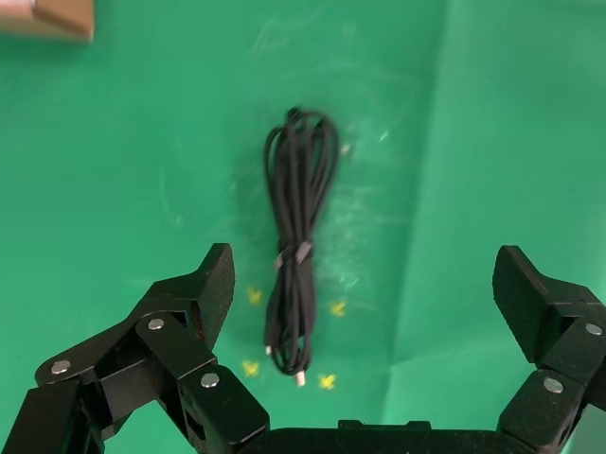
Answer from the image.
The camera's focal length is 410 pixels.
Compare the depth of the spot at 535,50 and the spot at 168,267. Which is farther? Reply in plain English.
Ranking the spot at 535,50 and the spot at 168,267 by depth, the farther comes out as the spot at 168,267.

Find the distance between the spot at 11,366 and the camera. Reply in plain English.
Seen from the camera, the spot at 11,366 lies at a depth of 0.350 metres.

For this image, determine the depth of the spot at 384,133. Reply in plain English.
The spot at 384,133 appears at a camera distance of 0.273 metres.

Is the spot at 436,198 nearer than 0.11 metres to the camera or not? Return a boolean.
false

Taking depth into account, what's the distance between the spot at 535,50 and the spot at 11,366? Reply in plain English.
In the real scene, the spot at 535,50 and the spot at 11,366 are separated by 0.454 metres, point to point.

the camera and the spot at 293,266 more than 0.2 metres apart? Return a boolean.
true

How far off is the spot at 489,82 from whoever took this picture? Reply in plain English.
Relative to the camera, the spot at 489,82 sits at a depth of 0.258 metres.

